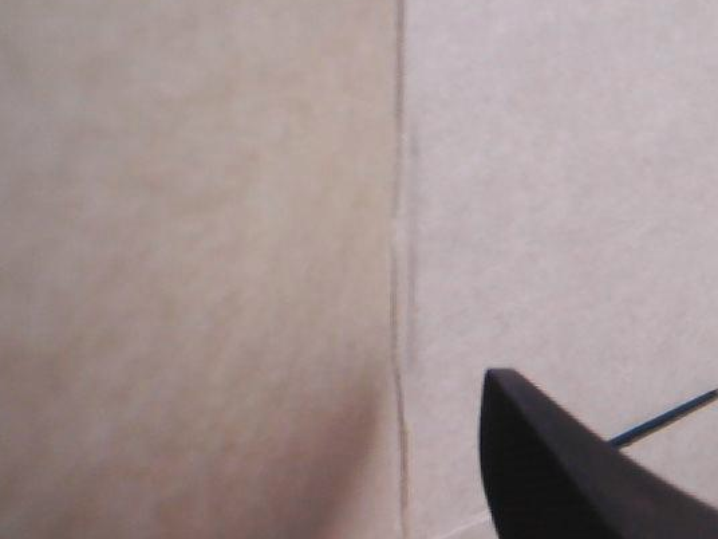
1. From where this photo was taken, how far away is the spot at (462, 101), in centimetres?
around 13.3 centimetres
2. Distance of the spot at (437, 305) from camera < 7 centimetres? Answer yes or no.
no
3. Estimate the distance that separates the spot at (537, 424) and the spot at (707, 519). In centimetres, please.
around 2.6 centimetres
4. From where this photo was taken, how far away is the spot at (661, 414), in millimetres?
around 206 millimetres
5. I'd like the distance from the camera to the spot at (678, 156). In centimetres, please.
around 16.7 centimetres
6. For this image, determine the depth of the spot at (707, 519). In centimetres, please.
around 7.4 centimetres
